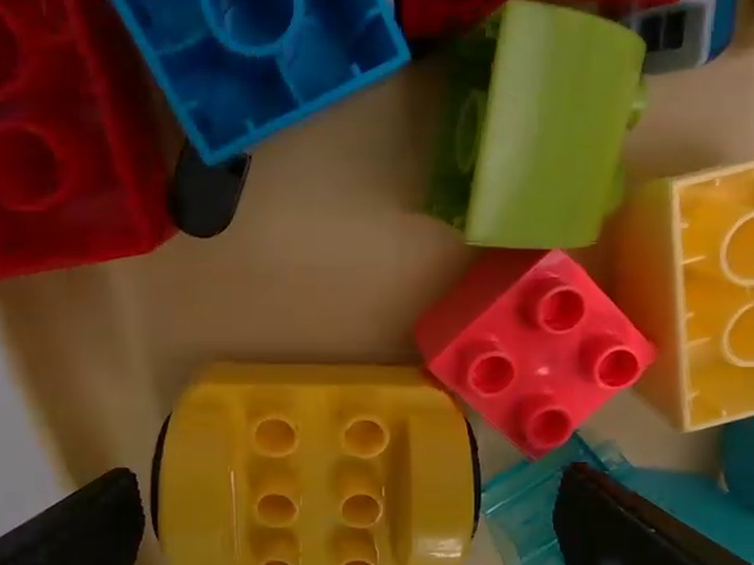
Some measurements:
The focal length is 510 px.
Projected onto the approach axis, the distance from the fingertips to the yellow block at (711,306) comes to 1.6 centimeters.
From the hand camera's perspective, the yellow block at (711,306) is offset from the gripper centerline by 3.1 centimeters up.
The side of the gripper that the small red block at (533,350) is on is the right.
Centering the claw on the green block at (552,137) means moving it 3.1 centimeters right and 6.2 centimeters up.
The lateral and vertical move bringing the gripper in line with the blue block at (274,70) is 1.1 centimeters left and 7.1 centimeters up.
